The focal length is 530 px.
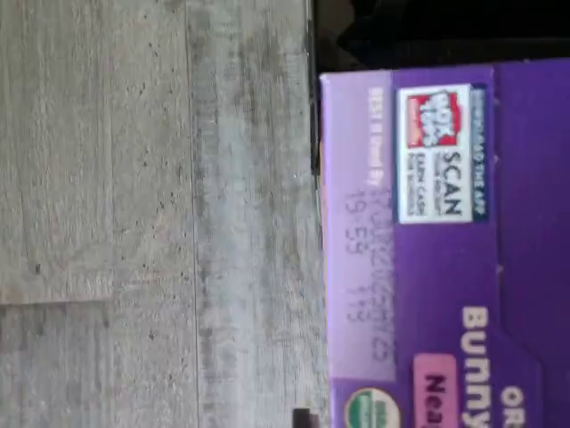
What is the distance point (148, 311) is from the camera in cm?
37.1

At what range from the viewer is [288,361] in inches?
14.39

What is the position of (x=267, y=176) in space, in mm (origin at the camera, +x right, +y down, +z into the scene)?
(-18, -33, 376)

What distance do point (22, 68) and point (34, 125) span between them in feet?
0.141

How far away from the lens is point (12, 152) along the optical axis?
384mm

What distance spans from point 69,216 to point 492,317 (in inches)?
13.45

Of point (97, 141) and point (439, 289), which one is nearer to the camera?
point (439, 289)

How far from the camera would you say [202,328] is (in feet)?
1.210

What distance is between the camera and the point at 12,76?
38.8cm

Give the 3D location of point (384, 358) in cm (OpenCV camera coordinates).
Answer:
(1.7, 2.5, 10.2)

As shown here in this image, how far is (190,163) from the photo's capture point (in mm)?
378

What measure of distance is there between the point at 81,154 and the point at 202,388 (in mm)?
183

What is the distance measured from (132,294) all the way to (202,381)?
7.6cm

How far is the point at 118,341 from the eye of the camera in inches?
14.56

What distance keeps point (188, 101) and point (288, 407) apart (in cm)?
22.3

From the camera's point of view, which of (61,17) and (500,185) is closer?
(500,185)

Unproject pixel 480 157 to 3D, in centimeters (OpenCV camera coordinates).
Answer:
(3.4, -1.2, 9.8)

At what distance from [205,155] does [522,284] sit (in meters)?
0.306

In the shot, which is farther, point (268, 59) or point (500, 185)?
point (268, 59)

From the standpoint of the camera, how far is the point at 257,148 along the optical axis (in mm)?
378

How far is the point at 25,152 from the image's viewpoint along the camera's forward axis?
384 mm
